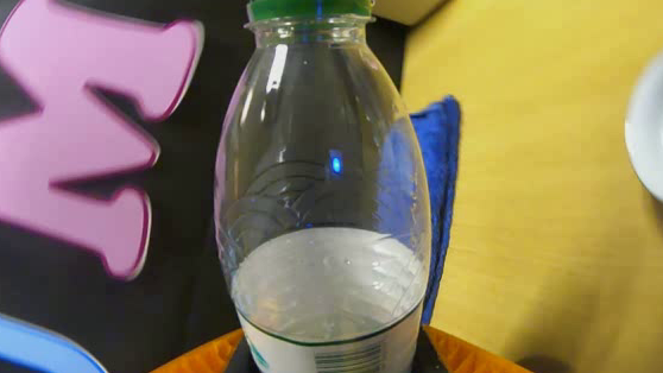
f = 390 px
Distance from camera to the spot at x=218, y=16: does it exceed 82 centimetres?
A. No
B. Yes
A. No
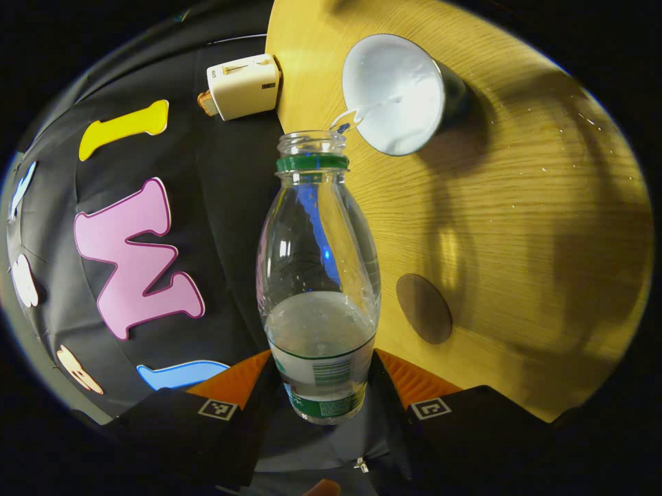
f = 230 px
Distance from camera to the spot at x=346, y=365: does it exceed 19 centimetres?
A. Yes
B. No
B. No
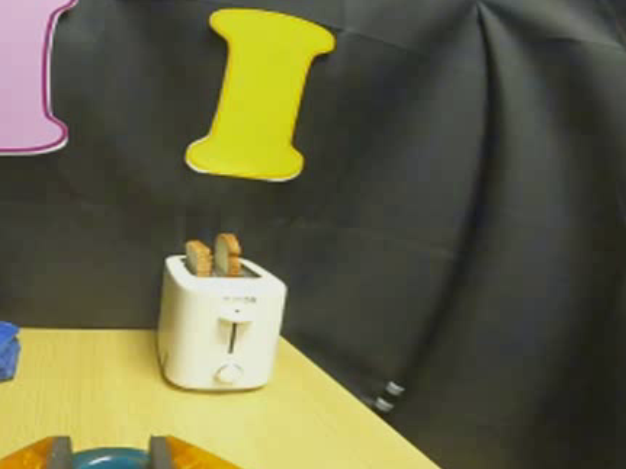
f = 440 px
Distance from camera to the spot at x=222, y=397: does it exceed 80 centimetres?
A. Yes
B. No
B. No
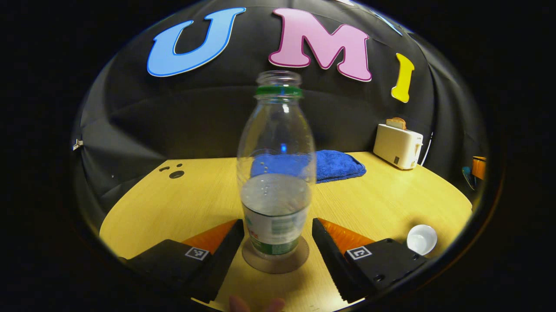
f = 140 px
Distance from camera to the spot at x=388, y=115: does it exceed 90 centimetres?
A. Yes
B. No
B. No
